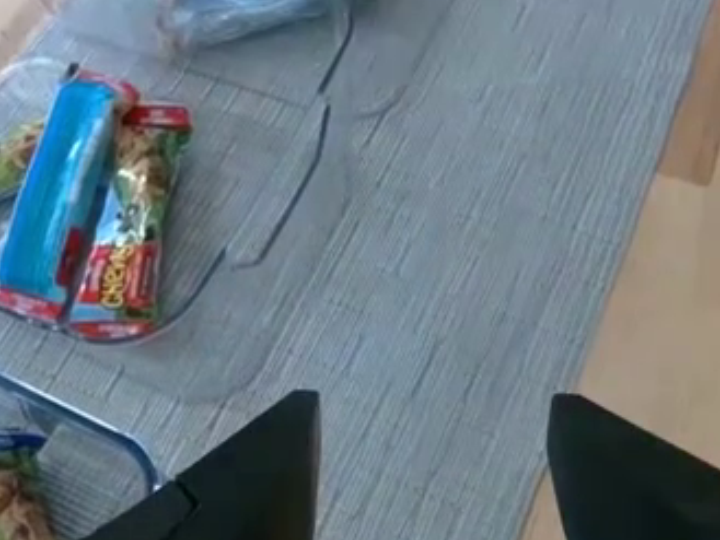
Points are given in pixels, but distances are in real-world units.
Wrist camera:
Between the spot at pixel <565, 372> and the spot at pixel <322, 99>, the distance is 20.1 centimetres.
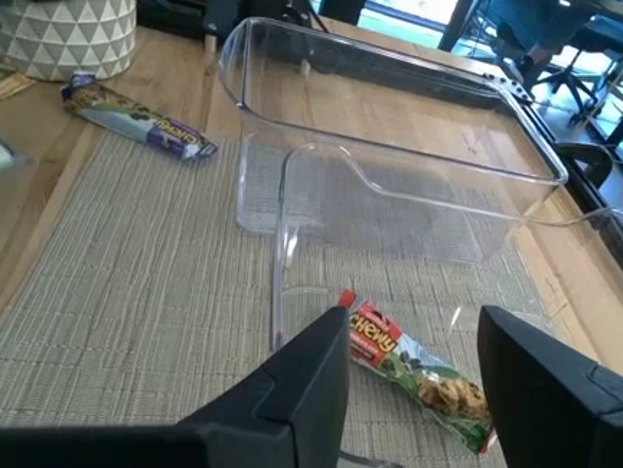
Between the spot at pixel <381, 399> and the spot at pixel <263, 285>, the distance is 10.6 centimetres.
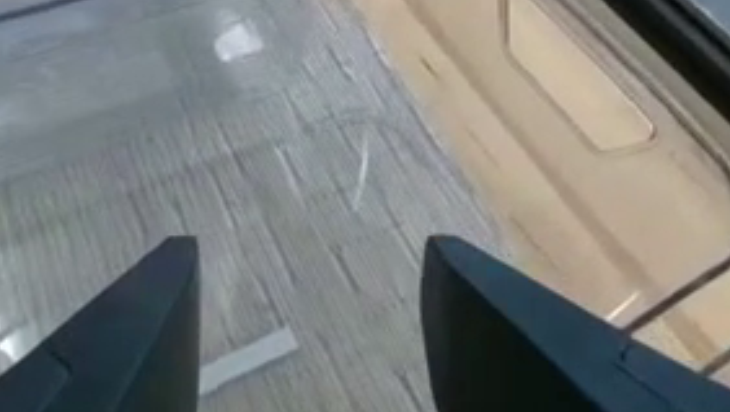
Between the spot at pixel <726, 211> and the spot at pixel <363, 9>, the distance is 18.6 centimetres.
